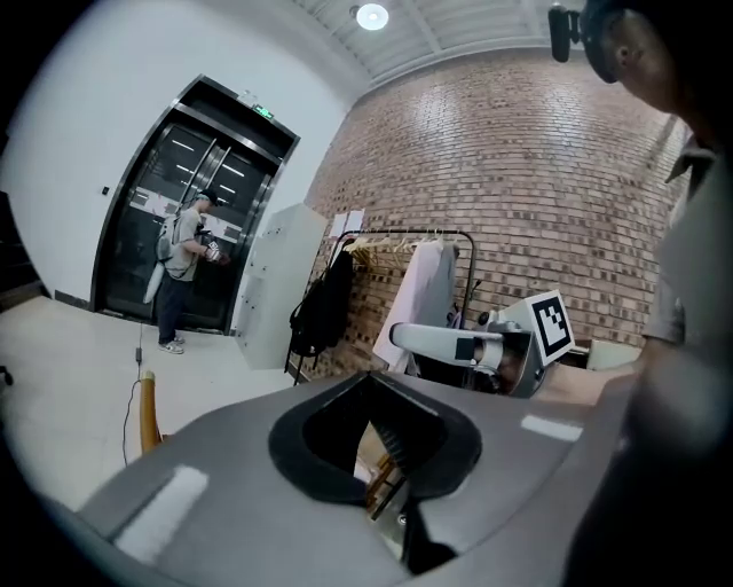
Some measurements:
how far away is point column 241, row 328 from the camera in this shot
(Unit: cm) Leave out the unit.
187

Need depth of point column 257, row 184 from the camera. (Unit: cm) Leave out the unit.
209

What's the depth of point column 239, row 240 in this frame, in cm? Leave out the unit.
210

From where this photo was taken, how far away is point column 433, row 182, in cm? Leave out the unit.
122

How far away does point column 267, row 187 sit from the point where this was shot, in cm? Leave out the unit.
221

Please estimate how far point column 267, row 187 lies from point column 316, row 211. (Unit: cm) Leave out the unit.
97

